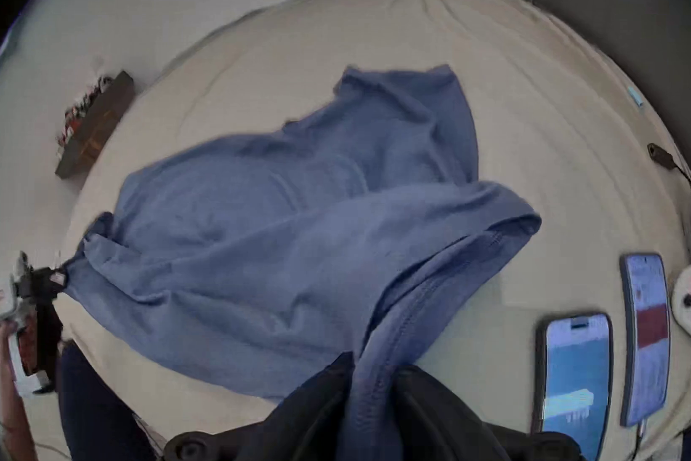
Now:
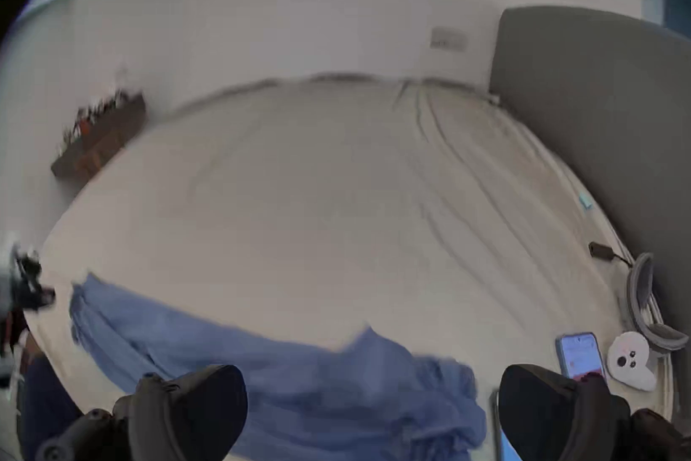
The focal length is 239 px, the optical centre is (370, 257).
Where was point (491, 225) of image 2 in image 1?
[528, 103]
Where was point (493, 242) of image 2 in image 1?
[533, 122]
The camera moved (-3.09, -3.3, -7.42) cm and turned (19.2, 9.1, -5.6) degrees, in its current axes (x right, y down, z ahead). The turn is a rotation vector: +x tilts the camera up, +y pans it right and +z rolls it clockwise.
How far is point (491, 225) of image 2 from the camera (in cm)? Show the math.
Same point in image 1: (528, 103)
Lens distortion: too large to triangulate
Depth ≈ 35.9 cm
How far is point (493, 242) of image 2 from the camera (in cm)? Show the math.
Same point in image 1: (533, 122)
Lens distortion: too large to triangulate
Depth ≈ 33.8 cm
